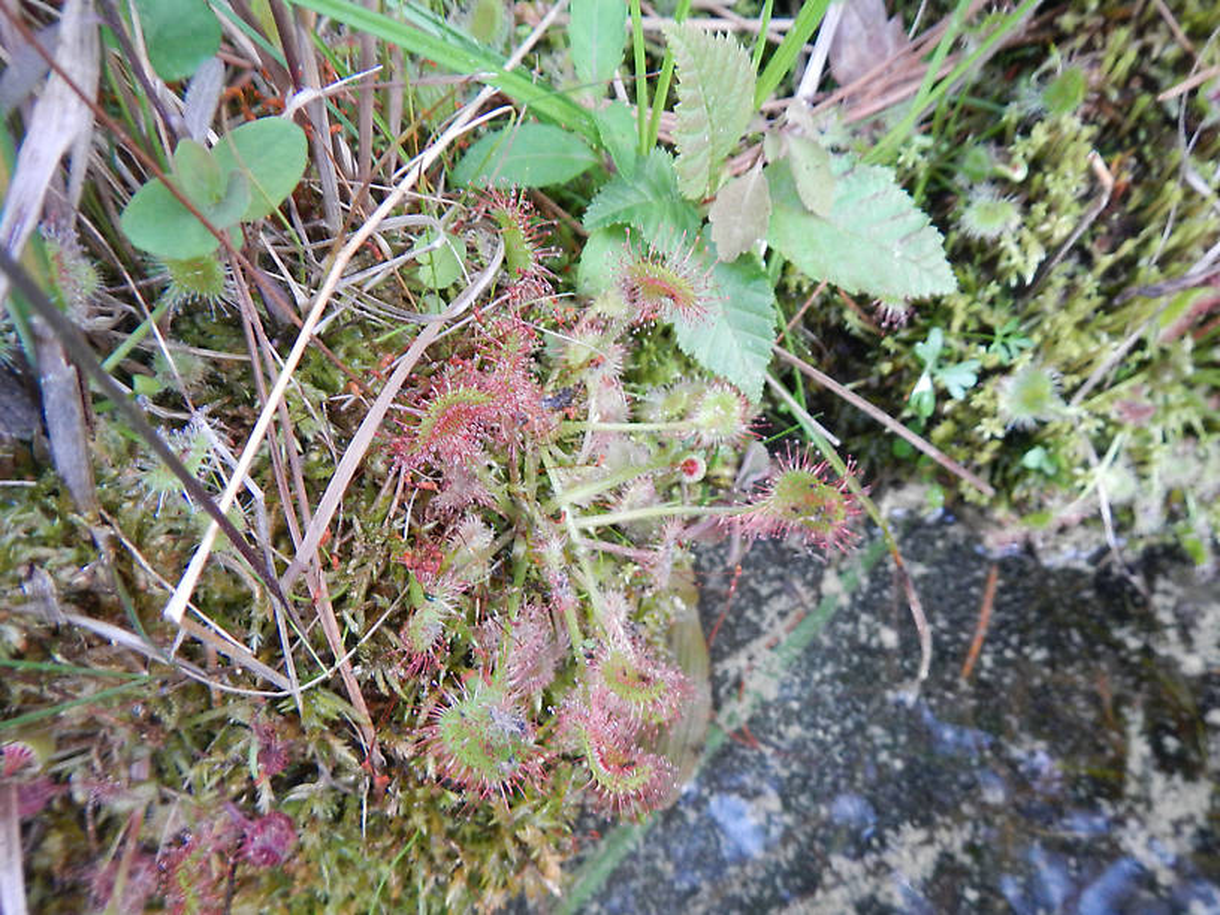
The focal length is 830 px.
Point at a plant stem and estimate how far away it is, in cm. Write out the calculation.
Location: (652, 513)
Edges: (571, 522), (740, 507)
Size in the image = sqrt((740 - 571)^2 + (522 - 507)^2) = 170 px
Actual size: about 2.1 cm
Distance from the camera = focal length * actual size / size in the image = 830 * 2.1 / 170 = 10.3 cm
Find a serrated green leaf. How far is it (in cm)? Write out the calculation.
Location: (861, 236)
Edges: (772, 199), (956, 280)
Size in the image = sqrt((956 - 772)^2 + (280 - 199)^2) = 201 px
Actual size: about 2.4 cm
Distance from the camera = focal length * actual size / size in the image = 830 * 2.4 / 201 = 9.9 cm
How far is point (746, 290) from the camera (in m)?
0.098
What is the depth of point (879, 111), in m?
0.109
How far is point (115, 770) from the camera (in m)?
0.085
